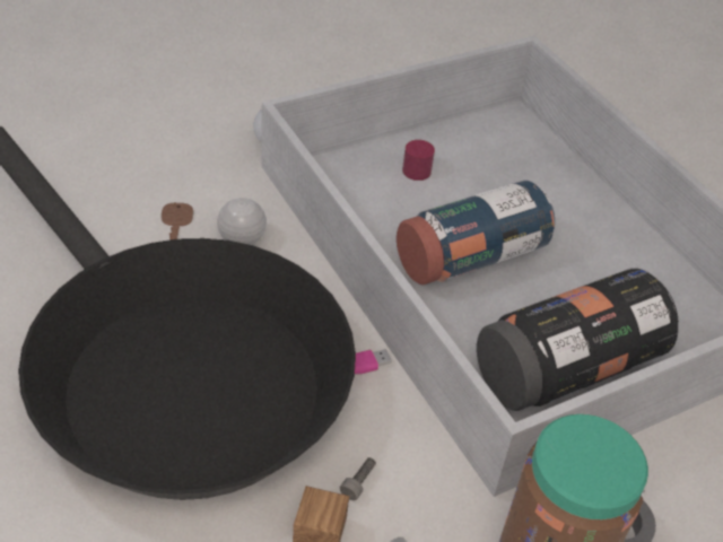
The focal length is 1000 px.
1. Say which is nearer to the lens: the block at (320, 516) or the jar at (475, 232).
The block.
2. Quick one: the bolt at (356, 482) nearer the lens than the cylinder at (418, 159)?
Yes.
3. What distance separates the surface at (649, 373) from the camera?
706 millimetres.
